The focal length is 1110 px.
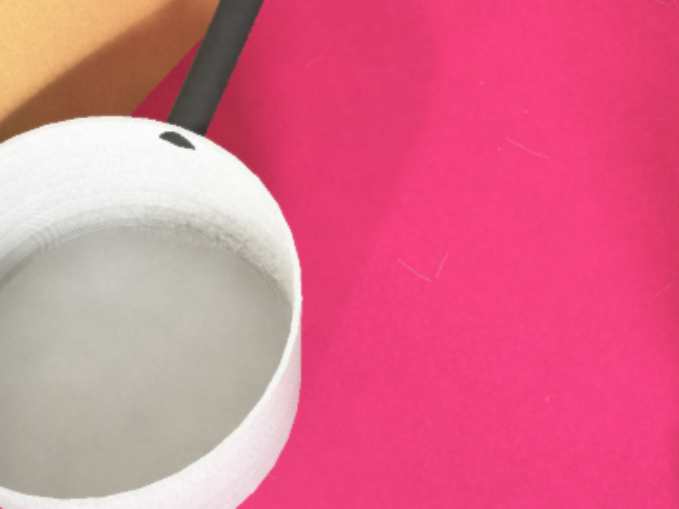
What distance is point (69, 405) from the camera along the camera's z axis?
0.609 metres

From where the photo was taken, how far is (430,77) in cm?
71.1

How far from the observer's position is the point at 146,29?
65.7 cm

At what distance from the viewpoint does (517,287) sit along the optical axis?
2.124 feet

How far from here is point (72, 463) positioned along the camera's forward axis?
595mm

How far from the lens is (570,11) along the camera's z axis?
735 mm

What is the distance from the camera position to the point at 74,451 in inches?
23.54

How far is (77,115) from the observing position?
2.109 ft
